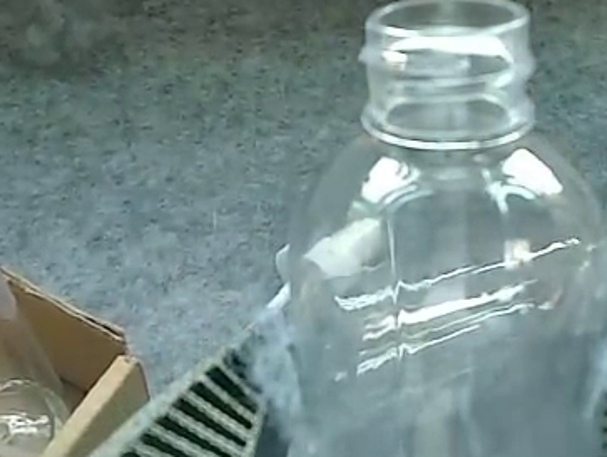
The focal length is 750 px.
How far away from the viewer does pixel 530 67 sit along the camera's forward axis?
0.329m

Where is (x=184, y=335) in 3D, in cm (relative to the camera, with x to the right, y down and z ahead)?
(-3.8, 3.4, 24.4)

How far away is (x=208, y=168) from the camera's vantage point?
292 mm

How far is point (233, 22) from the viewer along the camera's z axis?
13.85 inches

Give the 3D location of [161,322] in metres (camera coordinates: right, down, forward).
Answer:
(-0.046, 0.030, 0.247)

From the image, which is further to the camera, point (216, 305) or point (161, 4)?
point (161, 4)

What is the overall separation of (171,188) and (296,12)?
12.2 centimetres

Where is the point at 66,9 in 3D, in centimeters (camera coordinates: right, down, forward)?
(-11.0, -10.2, 35.7)

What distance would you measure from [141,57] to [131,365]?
18.3 cm

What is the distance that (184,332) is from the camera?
0.245m

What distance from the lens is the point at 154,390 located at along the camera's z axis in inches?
9.15

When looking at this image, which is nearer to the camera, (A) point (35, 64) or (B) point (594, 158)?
(B) point (594, 158)

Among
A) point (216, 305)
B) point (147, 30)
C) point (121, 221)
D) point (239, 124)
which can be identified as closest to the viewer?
point (216, 305)

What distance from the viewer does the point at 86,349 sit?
20.8cm

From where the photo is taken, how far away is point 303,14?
357 mm

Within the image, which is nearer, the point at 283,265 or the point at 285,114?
the point at 283,265

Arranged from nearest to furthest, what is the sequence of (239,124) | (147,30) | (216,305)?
(216,305), (239,124), (147,30)

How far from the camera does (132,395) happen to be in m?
0.196

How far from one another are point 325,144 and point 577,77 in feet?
0.396

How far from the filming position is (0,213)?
0.910 feet

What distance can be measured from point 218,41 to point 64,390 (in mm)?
178

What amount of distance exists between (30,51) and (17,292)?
0.536ft

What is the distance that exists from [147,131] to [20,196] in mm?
54
